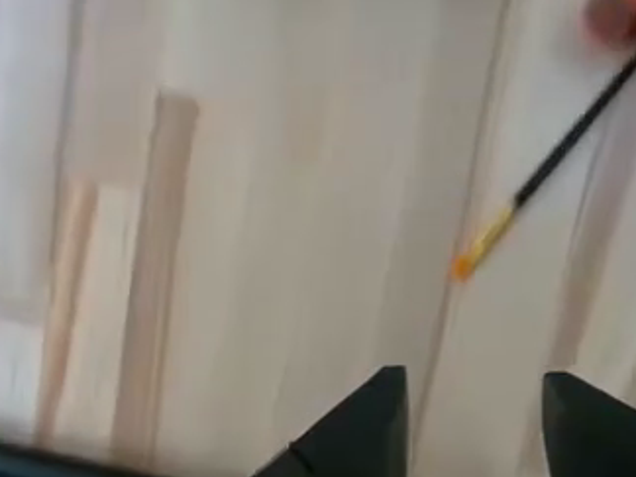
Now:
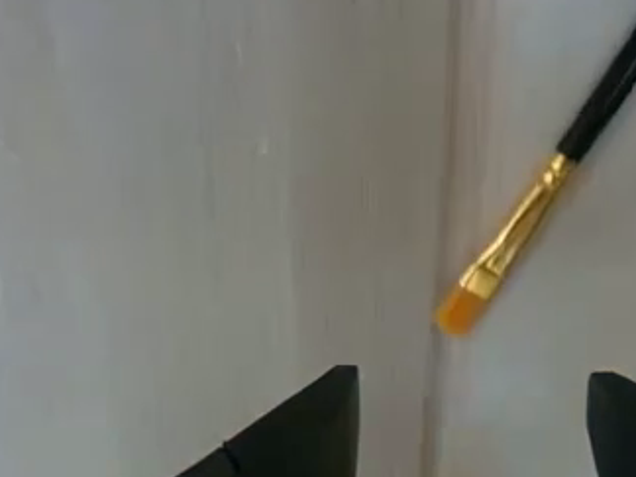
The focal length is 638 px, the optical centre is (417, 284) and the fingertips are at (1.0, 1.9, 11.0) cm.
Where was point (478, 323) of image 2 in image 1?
[469, 277]
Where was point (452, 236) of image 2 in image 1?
[465, 226]
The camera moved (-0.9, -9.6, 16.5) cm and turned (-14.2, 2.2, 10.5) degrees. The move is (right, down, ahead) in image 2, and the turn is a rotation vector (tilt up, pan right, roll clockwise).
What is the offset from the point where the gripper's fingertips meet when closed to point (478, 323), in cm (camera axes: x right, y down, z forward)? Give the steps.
In image 1: (469, 277)
Lens distortion: small
Without the rotation = (469, 277) rotated by (14.2, -2.2, -10.5) degrees = (429, 109)
Parallax in y = 109 - 323 = -214 px
Pixels from centre = 109 - 284 = -175 px
Depth = (focal length × move down - pixels from centre × move ahead) / parallax = (638 × (-9.6) - (-175) × 16.5) / (-214) = (-6124.8 - (-2887.5)) / (-214) = -3237.3 / (-214) = 15.1 cm
Right of the camera = (x - centre x) × depth / focal length = (478 - 417) × 15.1 / 638 = 1.4 cm
Down from the camera = (y - centre y) × depth / focal length = (323 - 284) × 15.1 / 638 = 0.9 cm
Offset = (right, down, depth) - fingertips = (1.4, 0.9, 15.1) - (1.0, 1.9, 11.0) = (0.4, -1.0, 4.1) cm
Between the fingers? no
